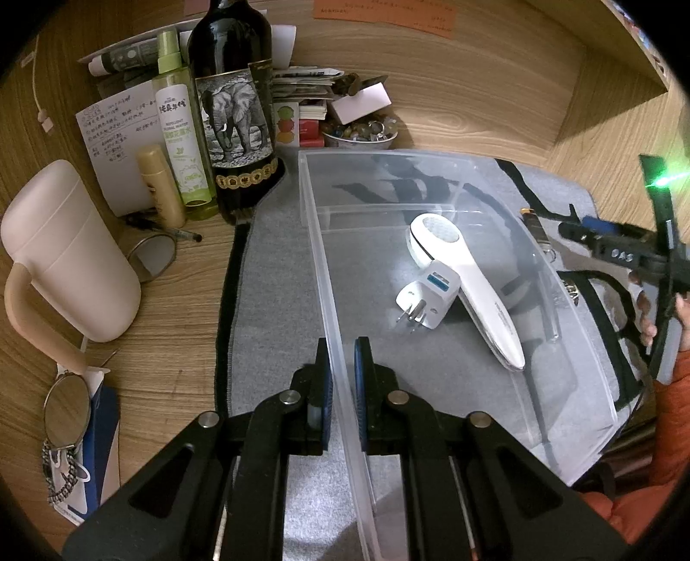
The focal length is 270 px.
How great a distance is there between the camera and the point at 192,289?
0.696ft

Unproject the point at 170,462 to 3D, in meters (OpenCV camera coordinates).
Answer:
(-0.046, 0.048, 0.045)

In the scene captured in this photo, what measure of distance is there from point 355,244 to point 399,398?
0.172 meters

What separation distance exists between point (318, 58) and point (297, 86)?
12.4 cm

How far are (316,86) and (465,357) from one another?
28.7 centimetres

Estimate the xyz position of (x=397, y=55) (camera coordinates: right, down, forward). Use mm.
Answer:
(76, -328, 279)

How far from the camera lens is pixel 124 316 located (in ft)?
0.554

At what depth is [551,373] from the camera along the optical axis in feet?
0.548

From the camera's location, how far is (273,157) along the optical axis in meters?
0.226

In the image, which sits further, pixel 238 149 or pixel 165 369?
pixel 238 149

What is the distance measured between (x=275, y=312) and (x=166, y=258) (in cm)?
14.7

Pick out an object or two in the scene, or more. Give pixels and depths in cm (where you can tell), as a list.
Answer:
- white plug adapter (425, 298): 16.9 cm
- clear plastic bin (321, 276)
- pink mug (65, 255)
- small beige bottle (162, 186): 21.2 cm
- wine bottle (235, 108): 16.0 cm
- green spray bottle (181, 125): 17.9 cm

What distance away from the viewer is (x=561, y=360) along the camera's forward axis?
0.174m

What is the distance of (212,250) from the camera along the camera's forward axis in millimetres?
240

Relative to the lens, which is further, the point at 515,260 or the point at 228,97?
the point at 515,260

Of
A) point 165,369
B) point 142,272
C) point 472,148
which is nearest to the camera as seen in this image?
point 165,369

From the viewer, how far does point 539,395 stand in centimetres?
15.8

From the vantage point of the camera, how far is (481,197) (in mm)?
208
